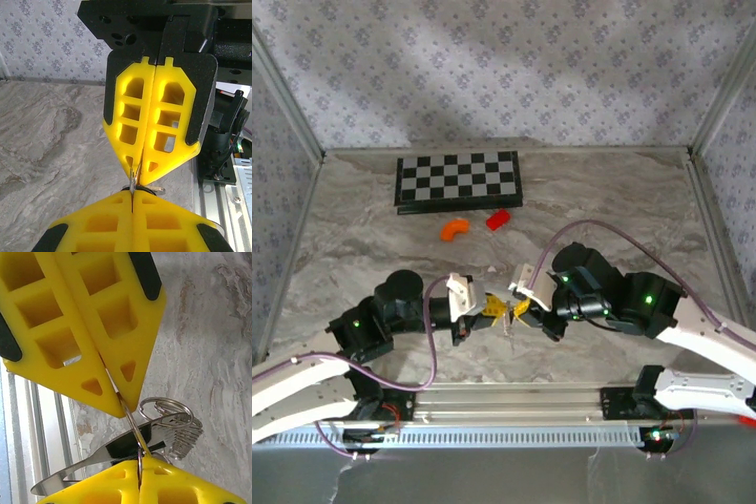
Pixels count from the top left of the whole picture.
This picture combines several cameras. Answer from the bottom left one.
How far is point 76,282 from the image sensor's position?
75 millimetres

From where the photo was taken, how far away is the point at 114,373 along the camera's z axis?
0.267ft

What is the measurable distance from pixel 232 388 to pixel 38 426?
25.9 centimetres

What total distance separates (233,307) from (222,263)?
0.286 ft

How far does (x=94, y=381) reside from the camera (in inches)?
3.28

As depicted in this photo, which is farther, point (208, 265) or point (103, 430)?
point (208, 265)

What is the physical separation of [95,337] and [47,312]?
17 mm

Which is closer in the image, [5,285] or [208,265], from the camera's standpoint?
[5,285]

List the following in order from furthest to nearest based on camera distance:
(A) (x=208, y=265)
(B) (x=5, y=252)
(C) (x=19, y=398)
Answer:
(A) (x=208, y=265) > (C) (x=19, y=398) > (B) (x=5, y=252)

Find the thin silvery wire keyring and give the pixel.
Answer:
(132, 427)

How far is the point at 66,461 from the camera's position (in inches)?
13.24

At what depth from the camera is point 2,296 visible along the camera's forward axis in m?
0.073

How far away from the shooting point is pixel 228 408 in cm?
34.0

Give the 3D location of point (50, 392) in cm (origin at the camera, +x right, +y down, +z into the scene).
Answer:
(-10.4, 2.0, 37.3)

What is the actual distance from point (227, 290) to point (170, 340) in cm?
12.6

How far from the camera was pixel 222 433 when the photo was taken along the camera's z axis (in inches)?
12.98

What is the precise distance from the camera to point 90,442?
341 millimetres

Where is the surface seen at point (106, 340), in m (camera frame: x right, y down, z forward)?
(-0.006, -0.011, 0.079)
